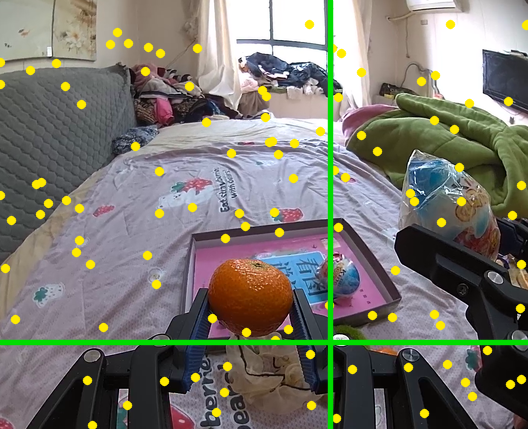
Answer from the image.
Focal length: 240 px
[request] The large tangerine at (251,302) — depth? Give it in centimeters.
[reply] 9.5
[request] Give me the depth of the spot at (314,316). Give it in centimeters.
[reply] 9.3
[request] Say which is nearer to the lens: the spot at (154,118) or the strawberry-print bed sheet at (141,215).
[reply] strawberry-print bed sheet at (141,215)
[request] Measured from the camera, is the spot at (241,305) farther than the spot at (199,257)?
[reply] No
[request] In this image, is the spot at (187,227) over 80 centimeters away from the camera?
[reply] No
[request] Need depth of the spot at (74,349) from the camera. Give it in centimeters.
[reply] 21.8
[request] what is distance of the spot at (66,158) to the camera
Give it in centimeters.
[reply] 70.3
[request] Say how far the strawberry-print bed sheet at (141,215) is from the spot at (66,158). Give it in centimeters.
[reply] 59.1
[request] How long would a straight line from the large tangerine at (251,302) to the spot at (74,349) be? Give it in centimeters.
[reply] 32.9
